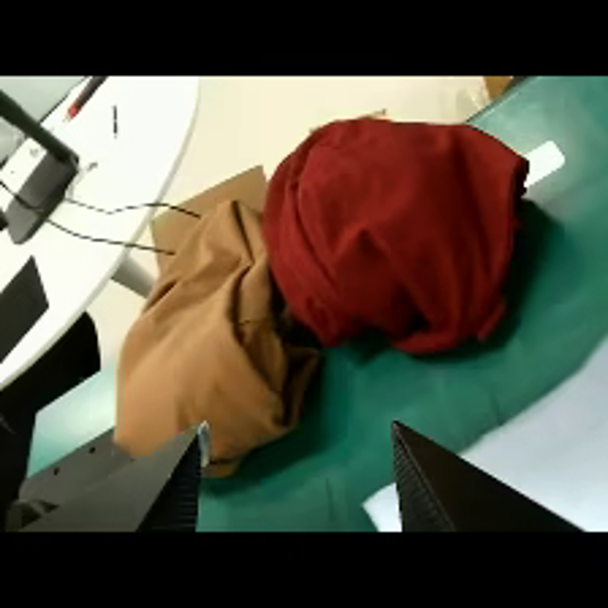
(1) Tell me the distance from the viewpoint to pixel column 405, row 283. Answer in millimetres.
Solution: 369mm
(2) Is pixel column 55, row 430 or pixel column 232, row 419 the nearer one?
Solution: pixel column 232, row 419
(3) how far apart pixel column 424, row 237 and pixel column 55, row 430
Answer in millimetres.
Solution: 468mm
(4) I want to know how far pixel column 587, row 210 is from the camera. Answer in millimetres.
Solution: 377mm
